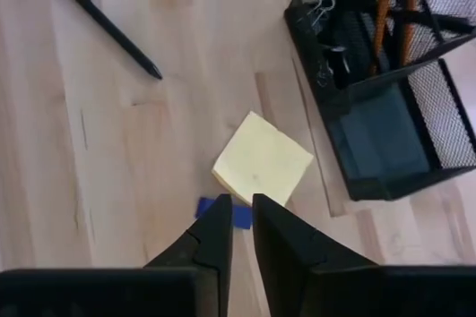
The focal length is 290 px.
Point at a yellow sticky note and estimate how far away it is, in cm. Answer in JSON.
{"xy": [262, 164], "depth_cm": 27.6}
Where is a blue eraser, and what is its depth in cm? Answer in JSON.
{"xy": [242, 211], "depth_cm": 26.3}
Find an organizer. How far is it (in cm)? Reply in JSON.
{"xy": [402, 133], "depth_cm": 30.0}
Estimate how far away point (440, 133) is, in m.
0.283
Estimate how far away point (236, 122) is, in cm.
28.1
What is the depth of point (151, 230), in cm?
25.8
